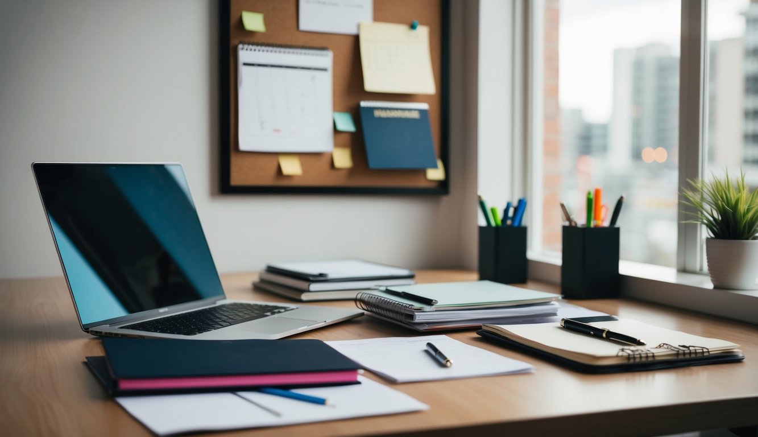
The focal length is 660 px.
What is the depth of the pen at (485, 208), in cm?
148.7
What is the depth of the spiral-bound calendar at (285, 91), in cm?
162.2
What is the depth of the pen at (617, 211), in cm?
128.2
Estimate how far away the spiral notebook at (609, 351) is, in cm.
79.8
